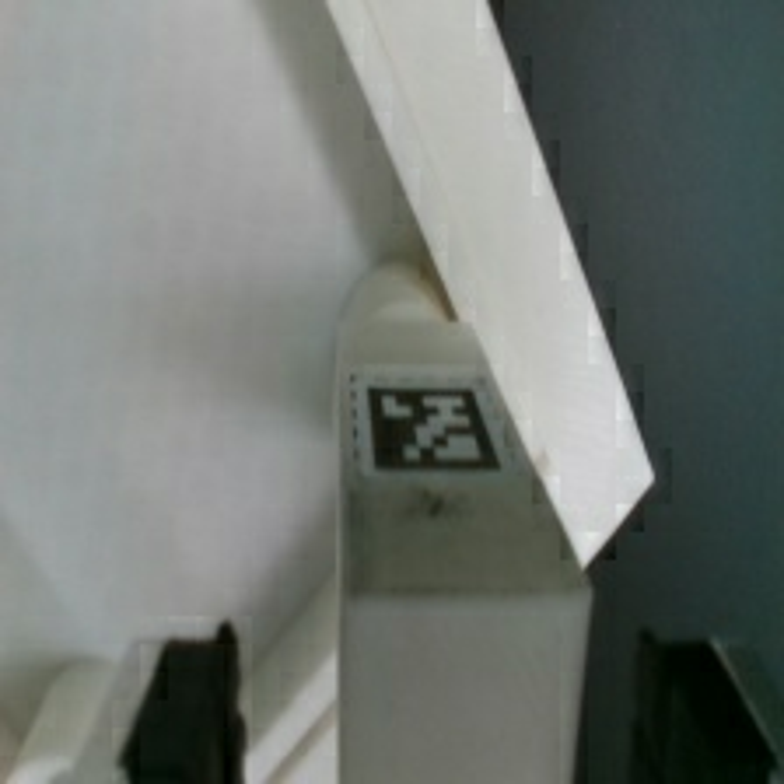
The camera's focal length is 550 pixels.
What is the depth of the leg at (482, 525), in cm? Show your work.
Real size ≈ 3.0 cm
Opposite edges: (341, 525), (561, 525)
Size in the image = 561 − 341 = 220 px
Distance = focal length × real size ÷ size in the image = 550 × 3.0 ÷ 220 = 7.5 cm
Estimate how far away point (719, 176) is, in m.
0.155
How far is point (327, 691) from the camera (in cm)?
14.4
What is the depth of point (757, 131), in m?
0.154
